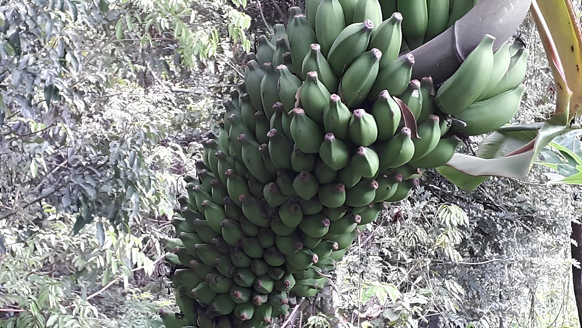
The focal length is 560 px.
> Farther one, pixel (x=210, y=233) or the unripe banana at (x=467, y=79)?
Pixel (x=210, y=233).
> What depth does the camera see pixel (x=423, y=15) at? Round it.
0.81 meters.
> does the camera sit more than 0.36 meters from pixel (x=566, y=46)
Yep.
> How long would a straight line from pixel (x=346, y=6) to the unripe banana at (x=467, y=79) be? Round it.
0.21 meters.
> how far away is pixel (x=346, y=6) from the camera in this shot
Round it.
0.83 meters.
